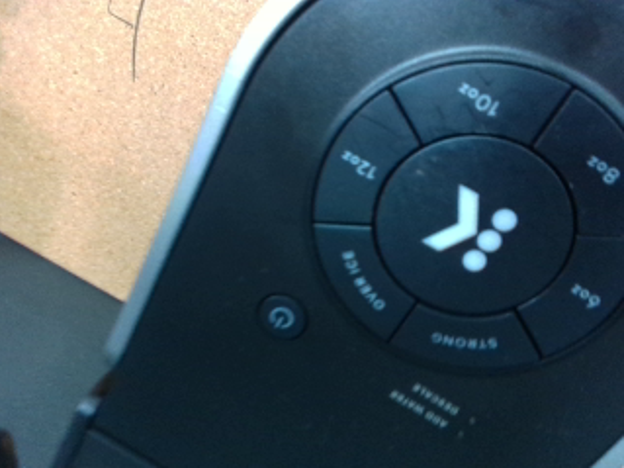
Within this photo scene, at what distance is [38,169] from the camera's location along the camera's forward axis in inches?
20.28

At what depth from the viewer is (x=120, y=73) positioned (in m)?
0.464

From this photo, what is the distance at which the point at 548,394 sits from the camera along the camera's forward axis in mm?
130

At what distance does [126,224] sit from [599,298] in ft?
1.478

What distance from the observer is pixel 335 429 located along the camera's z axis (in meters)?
0.148

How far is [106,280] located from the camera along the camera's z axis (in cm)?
54.2

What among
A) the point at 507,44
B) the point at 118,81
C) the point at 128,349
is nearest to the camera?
the point at 507,44

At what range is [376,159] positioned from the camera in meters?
0.120

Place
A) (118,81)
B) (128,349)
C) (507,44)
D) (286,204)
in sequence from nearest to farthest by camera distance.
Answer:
1. (507,44)
2. (286,204)
3. (128,349)
4. (118,81)

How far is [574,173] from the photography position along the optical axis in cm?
11.2

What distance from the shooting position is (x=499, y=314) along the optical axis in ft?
0.411

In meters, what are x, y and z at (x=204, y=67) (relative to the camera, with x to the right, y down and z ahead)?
(-0.080, -0.123, 0.445)

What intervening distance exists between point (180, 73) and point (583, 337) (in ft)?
1.278

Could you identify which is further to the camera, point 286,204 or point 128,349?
point 128,349

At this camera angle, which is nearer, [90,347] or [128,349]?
[128,349]

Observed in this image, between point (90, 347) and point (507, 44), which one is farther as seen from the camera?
point (90, 347)

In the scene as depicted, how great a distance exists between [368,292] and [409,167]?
0.030m

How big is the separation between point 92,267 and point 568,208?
0.492 m

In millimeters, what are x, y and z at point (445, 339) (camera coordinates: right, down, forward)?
(29, 23, 131)

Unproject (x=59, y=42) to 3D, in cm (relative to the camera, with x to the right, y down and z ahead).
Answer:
(-19.4, -14.8, 46.7)

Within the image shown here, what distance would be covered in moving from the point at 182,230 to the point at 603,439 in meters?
0.105

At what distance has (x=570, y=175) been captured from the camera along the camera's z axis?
11.2 cm

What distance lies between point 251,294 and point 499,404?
0.061 meters
